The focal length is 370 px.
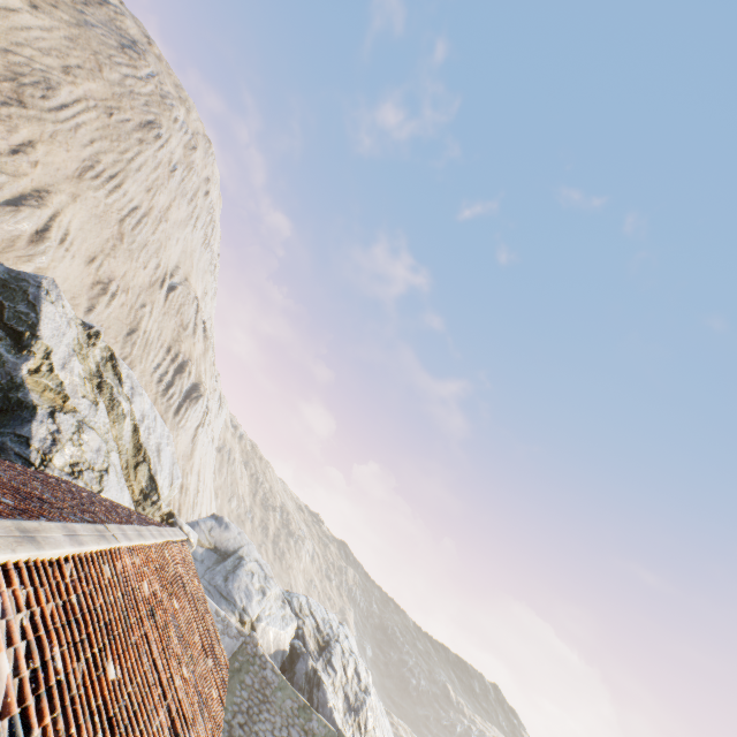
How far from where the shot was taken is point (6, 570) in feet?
10.4

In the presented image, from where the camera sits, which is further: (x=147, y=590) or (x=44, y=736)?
(x=147, y=590)

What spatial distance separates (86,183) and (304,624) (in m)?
44.6

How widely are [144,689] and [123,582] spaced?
57.4 inches

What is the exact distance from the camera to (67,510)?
19.8 feet

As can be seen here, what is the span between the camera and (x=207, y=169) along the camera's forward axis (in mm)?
70062

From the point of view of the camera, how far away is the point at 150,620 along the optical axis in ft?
20.1

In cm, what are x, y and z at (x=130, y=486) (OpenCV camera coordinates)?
(-1097, 545, 1700)

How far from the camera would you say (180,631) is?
768cm

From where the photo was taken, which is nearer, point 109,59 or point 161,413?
point 161,413

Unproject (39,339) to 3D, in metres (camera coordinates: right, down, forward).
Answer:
(-12.09, -1.08, 13.55)

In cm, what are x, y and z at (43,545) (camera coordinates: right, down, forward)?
(-335, 182, 379)

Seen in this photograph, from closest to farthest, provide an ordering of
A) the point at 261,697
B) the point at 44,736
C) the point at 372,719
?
the point at 44,736 < the point at 261,697 < the point at 372,719

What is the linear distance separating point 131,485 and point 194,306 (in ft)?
141

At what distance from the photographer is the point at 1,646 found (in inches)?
108

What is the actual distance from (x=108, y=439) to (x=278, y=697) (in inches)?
572

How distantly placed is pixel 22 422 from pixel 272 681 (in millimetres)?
16013

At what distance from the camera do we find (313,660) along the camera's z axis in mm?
24016

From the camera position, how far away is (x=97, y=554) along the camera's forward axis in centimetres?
513

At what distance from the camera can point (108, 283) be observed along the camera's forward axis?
36.5 m

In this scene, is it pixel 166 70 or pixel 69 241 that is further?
pixel 166 70

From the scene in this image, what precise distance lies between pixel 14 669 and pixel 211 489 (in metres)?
58.2

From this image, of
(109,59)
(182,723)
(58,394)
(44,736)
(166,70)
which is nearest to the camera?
(44,736)
